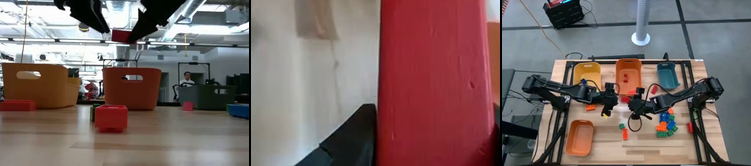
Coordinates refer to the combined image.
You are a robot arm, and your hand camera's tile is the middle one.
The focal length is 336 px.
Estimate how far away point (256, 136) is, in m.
0.248
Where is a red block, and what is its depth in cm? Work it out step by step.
Pixel: (429, 70)
Endpoints: (378, 73), (489, 75)
Span in the image = √((489 − 378)² + (75 − 73)²) = 111 px
Actual span ≈ 2.9 cm
Distance from the camera = focal length × actual span / span in the image = 336 × 2.9 / 111 = 8.8 cm
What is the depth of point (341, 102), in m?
0.291
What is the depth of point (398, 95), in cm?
8.8
